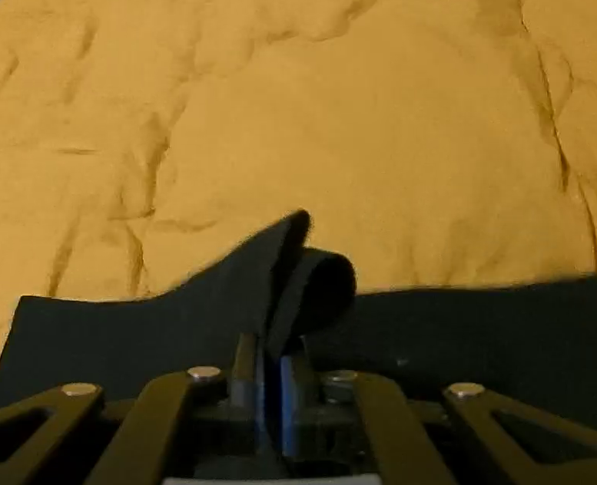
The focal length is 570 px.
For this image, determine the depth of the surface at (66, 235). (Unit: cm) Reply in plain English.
From where the picture was taken, the surface at (66, 235) is about 53.4 centimetres away.
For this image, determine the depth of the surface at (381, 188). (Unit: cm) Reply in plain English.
From where the picture was taken, the surface at (381, 188) is about 35.3 centimetres away.
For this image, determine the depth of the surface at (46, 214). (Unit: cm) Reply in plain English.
From where the picture was taken, the surface at (46, 214) is about 57.7 centimetres away.
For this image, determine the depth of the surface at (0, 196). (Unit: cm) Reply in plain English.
From where the picture was taken, the surface at (0, 196) is about 67.1 centimetres away.
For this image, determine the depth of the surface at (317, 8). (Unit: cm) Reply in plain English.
From where the picture was taken, the surface at (317, 8) is about 48.7 centimetres away.
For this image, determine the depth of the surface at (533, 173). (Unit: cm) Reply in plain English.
From where the picture was taken, the surface at (533, 173) is about 29.8 centimetres away.
